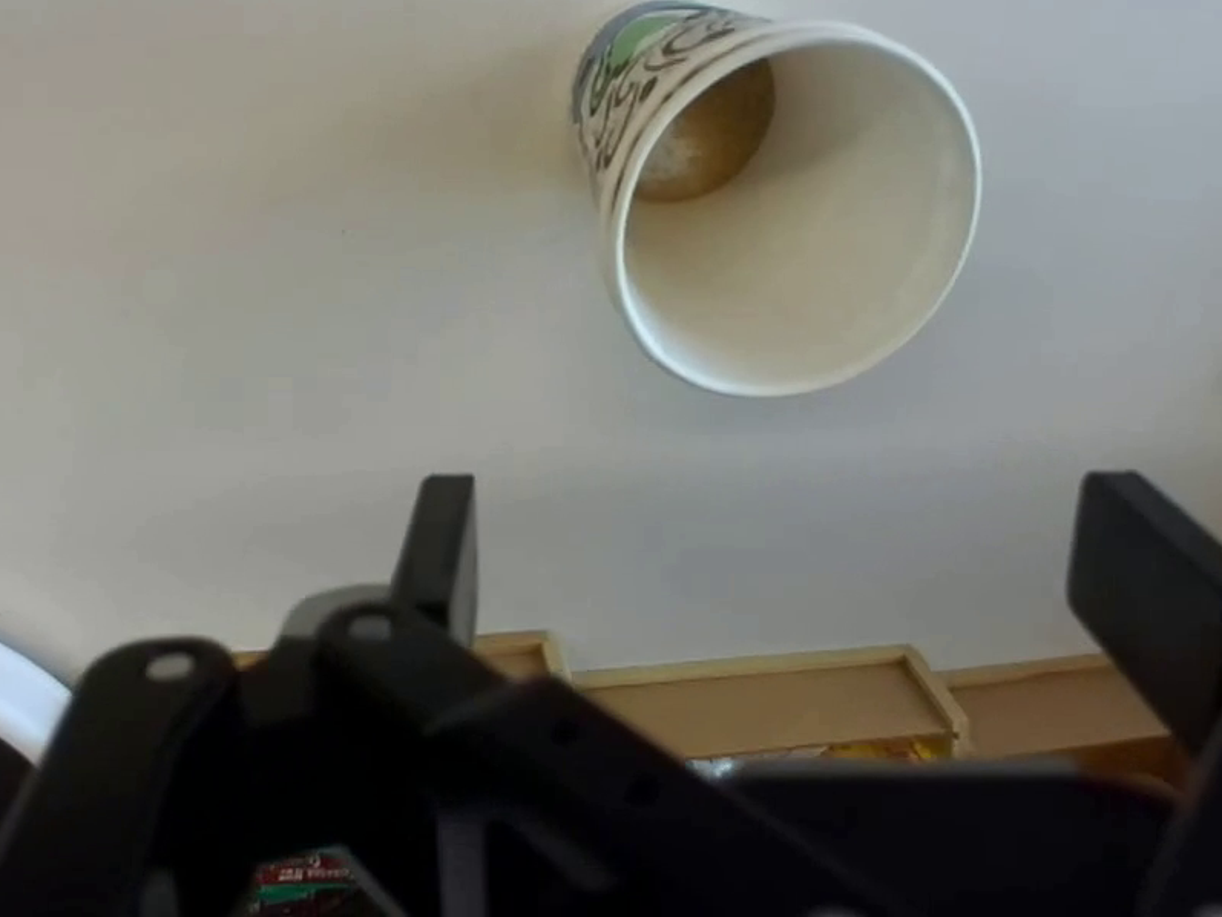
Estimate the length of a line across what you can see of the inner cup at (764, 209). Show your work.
Actual size ≈ 9.2 cm
Edge pixels: (737, 397), (793, 22)
Apparent size = √((793 − 737)² + (397 − 22)²) = 379 px
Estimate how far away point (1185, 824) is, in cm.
7.9
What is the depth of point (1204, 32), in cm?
39.2
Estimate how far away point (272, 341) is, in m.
0.376
